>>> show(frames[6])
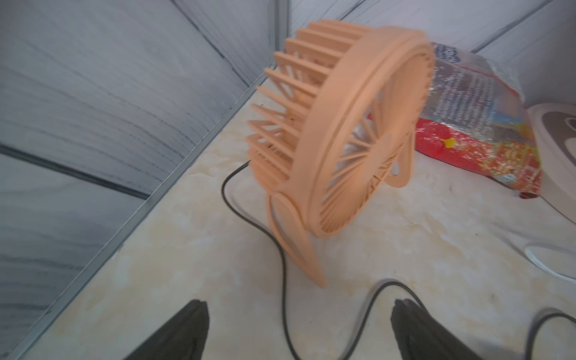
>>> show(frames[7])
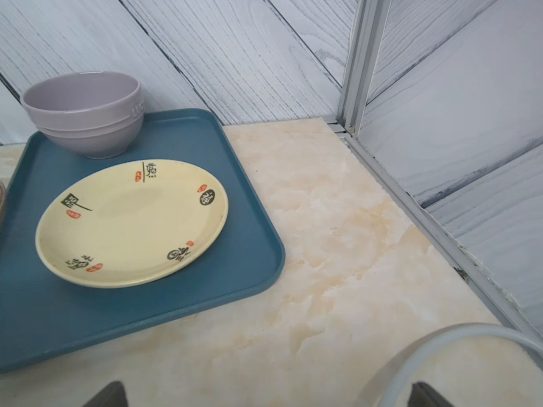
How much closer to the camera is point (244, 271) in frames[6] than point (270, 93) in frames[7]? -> 26.2 centimetres
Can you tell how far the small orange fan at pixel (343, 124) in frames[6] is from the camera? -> about 7.9 centimetres
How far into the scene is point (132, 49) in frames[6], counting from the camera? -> about 17.8 centimetres
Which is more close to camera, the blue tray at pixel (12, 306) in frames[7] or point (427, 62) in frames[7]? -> the blue tray at pixel (12, 306) in frames[7]
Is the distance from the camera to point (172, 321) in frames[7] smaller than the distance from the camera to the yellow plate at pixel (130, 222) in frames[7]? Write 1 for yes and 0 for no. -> 1
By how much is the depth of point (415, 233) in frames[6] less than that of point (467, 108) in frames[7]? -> 11.1 centimetres
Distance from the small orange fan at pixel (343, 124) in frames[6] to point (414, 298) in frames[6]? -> about 16.1 centimetres
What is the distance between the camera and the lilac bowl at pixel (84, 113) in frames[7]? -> about 27.2 centimetres
